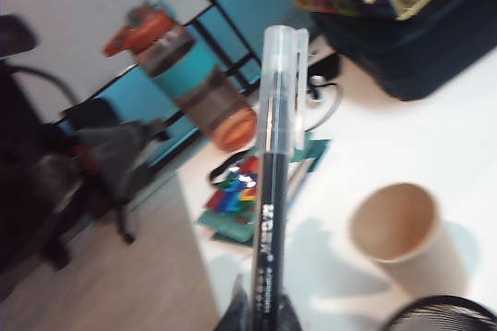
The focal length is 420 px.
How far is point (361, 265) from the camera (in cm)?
42.7
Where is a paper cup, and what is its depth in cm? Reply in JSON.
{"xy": [398, 228], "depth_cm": 36.5}
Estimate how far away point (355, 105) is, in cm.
64.9
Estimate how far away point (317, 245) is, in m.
0.481
